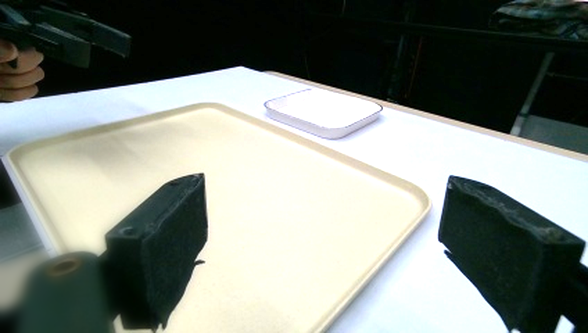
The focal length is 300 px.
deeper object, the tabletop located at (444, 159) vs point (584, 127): point (584, 127)
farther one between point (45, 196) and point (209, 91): point (209, 91)
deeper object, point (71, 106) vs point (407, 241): point (71, 106)
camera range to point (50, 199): 11 in
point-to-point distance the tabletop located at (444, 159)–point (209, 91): 17 in
